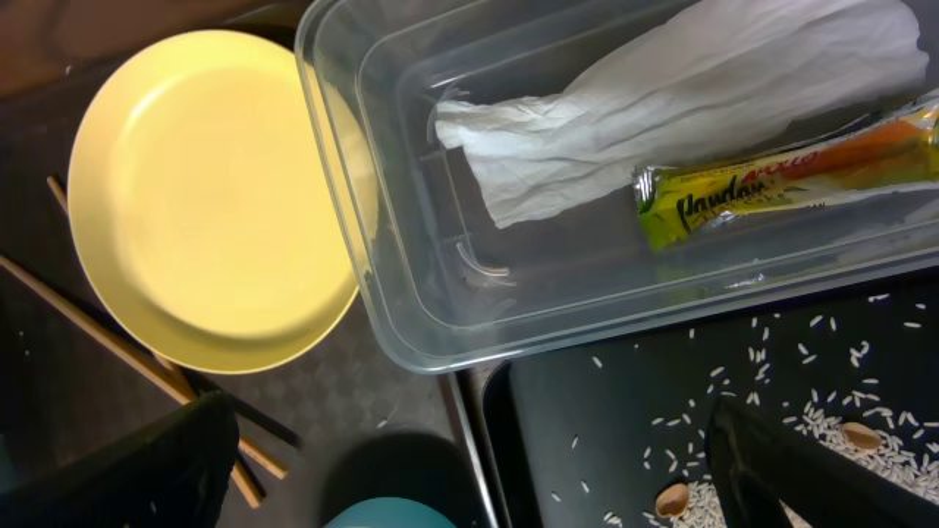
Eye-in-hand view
the round yellow plate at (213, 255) distance from lens = 0.281 metres
the round yellow plate left-right offset relative to the gripper = left by 0.150 metres
